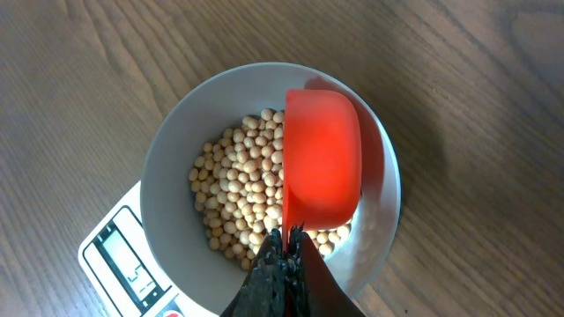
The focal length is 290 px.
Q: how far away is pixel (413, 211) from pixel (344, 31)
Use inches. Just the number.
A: 5.8
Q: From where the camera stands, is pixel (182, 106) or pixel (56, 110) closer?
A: pixel (182, 106)
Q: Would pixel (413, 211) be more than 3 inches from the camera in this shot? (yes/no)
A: Yes.
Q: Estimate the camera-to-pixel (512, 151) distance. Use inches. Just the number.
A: 7.5
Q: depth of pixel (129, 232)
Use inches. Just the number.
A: 8.0
